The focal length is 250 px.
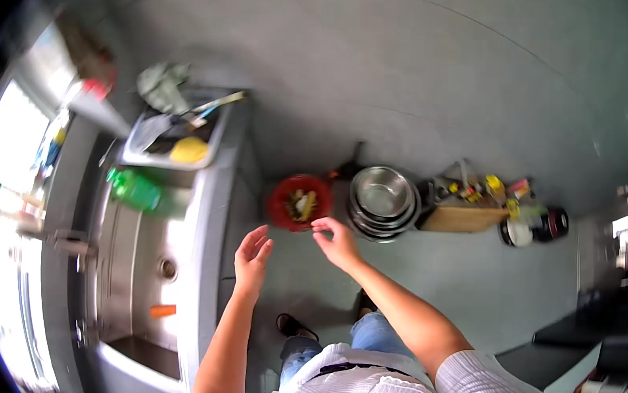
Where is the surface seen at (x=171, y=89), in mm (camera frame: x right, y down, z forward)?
(-359, -258, 486)

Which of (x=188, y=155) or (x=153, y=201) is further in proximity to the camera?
(x=153, y=201)

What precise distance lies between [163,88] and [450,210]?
128.6 cm

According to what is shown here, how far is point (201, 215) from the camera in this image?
2.000 ft

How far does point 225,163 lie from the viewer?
2.135 ft

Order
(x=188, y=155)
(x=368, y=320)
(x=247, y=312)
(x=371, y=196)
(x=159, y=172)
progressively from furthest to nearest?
(x=371, y=196), (x=159, y=172), (x=368, y=320), (x=188, y=155), (x=247, y=312)

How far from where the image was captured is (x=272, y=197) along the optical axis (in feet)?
3.970

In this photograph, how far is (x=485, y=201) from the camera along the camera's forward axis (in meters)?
1.126

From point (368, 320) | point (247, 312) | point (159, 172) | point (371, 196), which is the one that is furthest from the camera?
point (371, 196)

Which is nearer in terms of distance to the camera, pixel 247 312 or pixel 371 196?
pixel 247 312

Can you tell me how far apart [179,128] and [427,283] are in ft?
4.900

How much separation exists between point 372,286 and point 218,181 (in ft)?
1.568

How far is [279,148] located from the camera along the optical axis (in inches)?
42.16

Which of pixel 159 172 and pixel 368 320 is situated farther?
pixel 159 172

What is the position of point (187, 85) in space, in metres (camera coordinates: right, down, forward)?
(-0.328, -0.275, 0.512)

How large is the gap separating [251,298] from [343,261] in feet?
0.614

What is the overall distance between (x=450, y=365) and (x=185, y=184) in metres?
0.986

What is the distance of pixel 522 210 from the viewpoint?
4.244 feet

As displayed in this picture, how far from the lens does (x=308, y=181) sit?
1.194 meters

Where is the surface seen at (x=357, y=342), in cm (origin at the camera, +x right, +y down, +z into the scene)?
(12.5, 46.1, 66.5)

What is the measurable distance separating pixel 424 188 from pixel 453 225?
1.016 feet

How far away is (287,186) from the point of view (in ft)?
3.869

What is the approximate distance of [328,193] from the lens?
1204 millimetres
